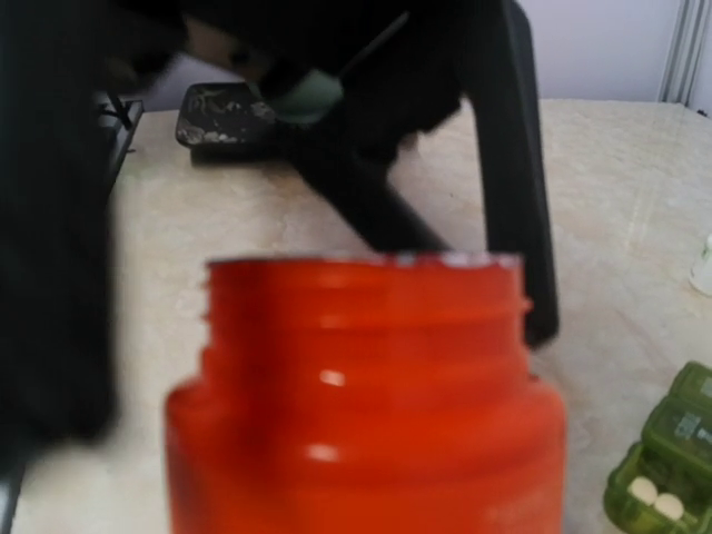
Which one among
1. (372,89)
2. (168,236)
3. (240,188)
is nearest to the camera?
(372,89)

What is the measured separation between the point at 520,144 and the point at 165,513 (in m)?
0.17

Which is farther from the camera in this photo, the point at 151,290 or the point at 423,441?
the point at 151,290

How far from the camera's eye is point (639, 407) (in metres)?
0.24

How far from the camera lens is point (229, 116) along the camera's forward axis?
0.55m

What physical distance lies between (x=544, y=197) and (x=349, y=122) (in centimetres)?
5.3

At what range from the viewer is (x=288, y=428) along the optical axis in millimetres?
50

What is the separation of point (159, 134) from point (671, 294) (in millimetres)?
456

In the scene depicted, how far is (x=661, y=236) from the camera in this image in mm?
379

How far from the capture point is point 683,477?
0.612 feet

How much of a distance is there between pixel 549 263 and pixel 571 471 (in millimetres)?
143

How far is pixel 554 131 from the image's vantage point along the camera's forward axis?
0.57 metres

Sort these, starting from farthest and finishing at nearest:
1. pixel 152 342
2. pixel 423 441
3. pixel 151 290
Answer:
pixel 151 290
pixel 152 342
pixel 423 441

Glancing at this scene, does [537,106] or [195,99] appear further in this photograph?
[195,99]

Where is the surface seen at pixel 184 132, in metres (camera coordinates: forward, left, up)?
(0.457, 0.139, 0.112)

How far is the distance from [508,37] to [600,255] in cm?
27.7

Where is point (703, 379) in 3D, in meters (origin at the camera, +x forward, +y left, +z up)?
(0.217, -0.151, -0.048)

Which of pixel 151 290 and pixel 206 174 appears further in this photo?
pixel 206 174

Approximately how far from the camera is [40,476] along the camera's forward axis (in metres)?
0.20

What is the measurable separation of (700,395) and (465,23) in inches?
7.24

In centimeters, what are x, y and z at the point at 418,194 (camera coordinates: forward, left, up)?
(42.2, -5.1, 5.5)

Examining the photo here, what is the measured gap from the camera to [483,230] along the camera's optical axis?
0.38m

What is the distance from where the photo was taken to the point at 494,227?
0.361 ft
